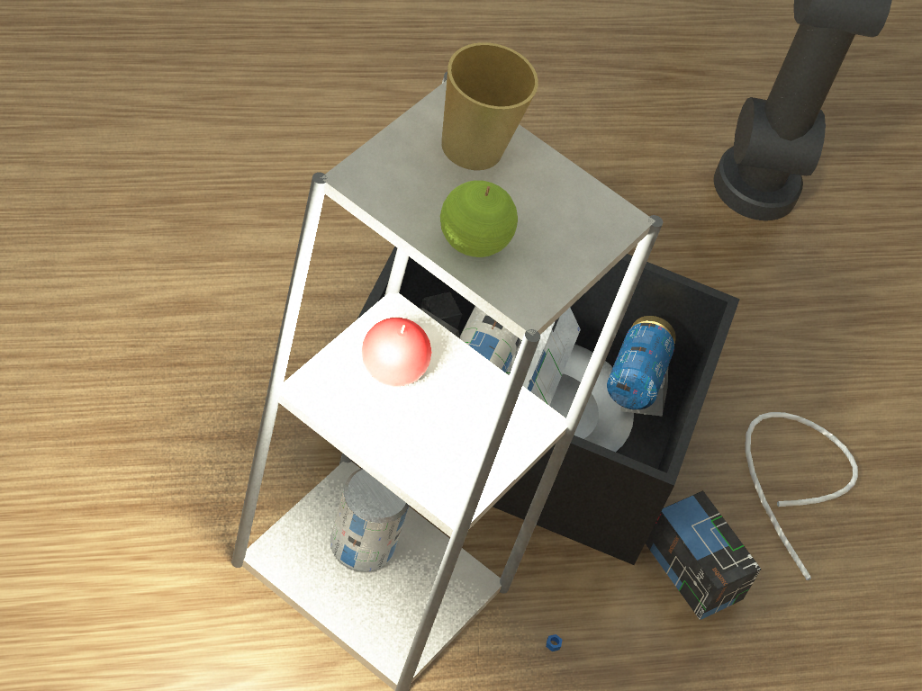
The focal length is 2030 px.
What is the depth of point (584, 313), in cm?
253.0
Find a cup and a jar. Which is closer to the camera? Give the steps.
Cup: at (489, 85), depth: about 181.7 cm
Jar: at (642, 363), depth: about 237.9 cm
Compare the depths: 181.7 < 237.9
Answer: cup
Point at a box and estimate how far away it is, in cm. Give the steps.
Pixel: (702, 555)
Opposite edges: (668, 507), (736, 602)
Apparent size = sqrt((736 - 668)^2 + (602 - 507)^2) = 117 px
True size: about 13.6 cm
Depth = focal length * true size / apparent size = 2030 * 13.6 / 117 = 236.0 cm
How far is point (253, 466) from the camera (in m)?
2.119
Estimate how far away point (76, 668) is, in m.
2.159
